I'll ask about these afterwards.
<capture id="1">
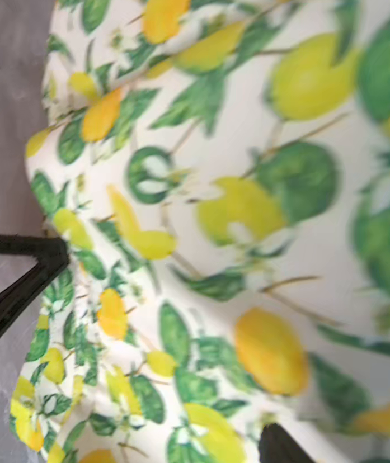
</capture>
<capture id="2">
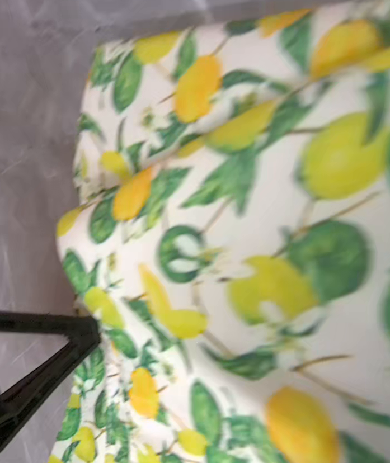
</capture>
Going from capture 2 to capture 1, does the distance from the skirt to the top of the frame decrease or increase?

decrease

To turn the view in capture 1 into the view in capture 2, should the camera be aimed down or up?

up

